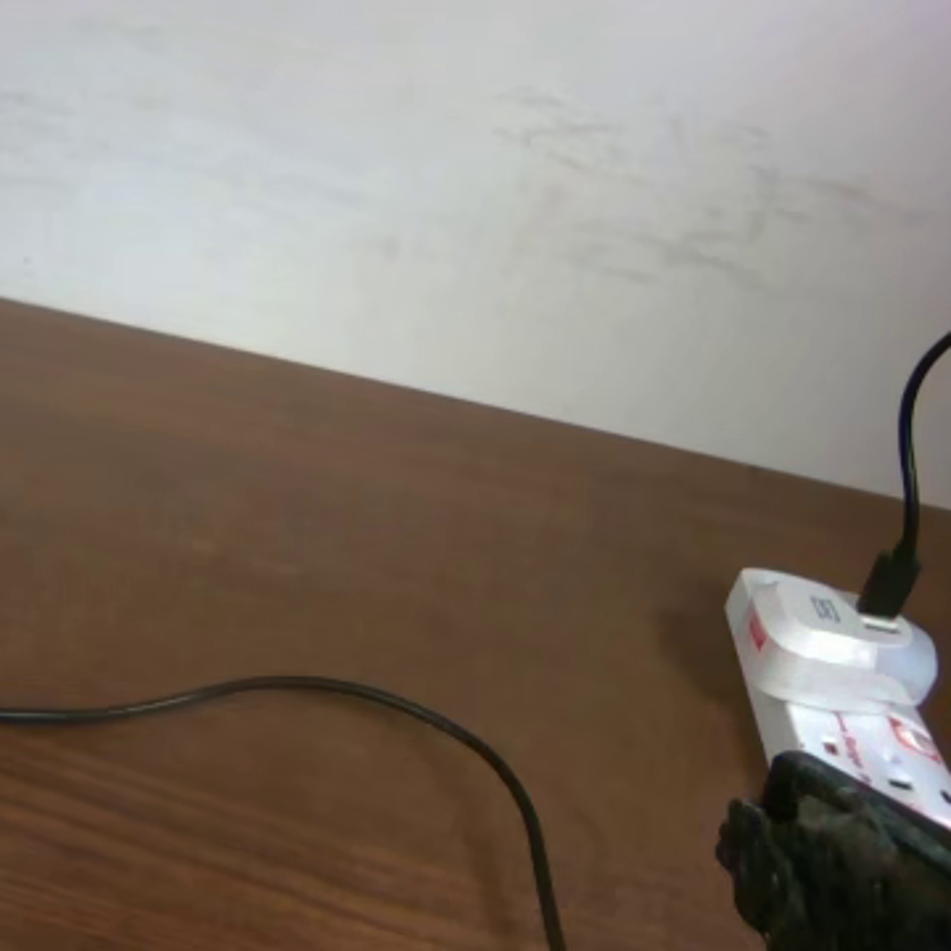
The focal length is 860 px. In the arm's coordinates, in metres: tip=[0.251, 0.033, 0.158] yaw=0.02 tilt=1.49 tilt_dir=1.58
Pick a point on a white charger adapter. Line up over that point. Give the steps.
White charger adapter: pixel (841, 664)
Where the gripper would land: below the image
Error right in the image ≈ 0.213 m
Error up in the image ≈ 0.194 m
Image right, in the arm's axes = (cos(yaw), sin(yaw)) = (cos(0.02), sin(0.02)) = (1.000, 0.020)
Image up, in the arm's axes = (-sin(yaw), cos(yaw)) = (-0.020, 1.000)
Move = error right * image right + error up * image up = 0.213 * (1.000, 0.020) + 0.194 * (-0.020, 1.000) = (0.209, 0.198) m
Target = tip + move = (0.251, 0.033) + (0.209, 0.198) = (0.460, 0.231) m
Length of the move = sqrt(0.209^2 + 0.198^2) = 0.288 m
Lined up to begin with (within 0.02 m)? 0.288 >= 0.02, so no
